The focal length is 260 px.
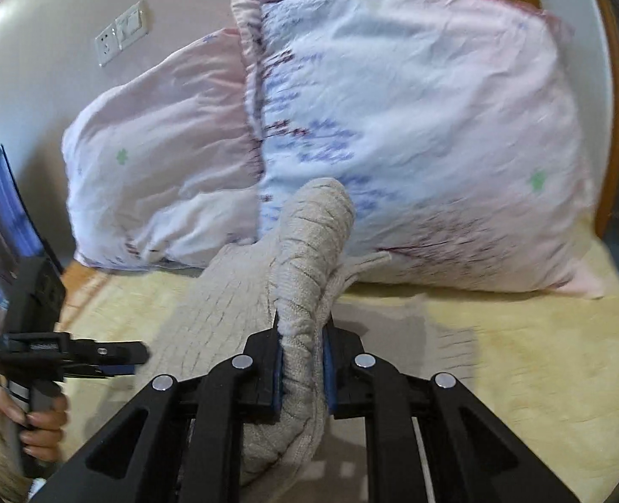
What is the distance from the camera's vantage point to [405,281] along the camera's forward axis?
0.826ft

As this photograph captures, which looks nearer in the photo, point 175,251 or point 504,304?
point 504,304

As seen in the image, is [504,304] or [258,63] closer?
[504,304]

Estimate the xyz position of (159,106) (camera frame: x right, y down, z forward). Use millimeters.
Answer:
(-199, -191, 265)

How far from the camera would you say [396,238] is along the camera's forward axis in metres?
0.23

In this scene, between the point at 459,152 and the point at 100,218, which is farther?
the point at 100,218

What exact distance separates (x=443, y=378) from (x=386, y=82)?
235 mm

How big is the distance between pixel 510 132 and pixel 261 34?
306mm

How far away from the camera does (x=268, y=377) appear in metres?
0.07

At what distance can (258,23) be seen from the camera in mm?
238

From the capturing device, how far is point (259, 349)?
8.8 cm

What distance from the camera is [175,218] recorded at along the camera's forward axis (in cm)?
32.5

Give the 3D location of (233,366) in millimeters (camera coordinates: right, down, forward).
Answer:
(-24, 37, 76)

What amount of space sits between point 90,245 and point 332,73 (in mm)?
510

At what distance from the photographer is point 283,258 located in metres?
0.11

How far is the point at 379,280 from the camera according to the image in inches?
10.37

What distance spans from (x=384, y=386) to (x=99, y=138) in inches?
18.03
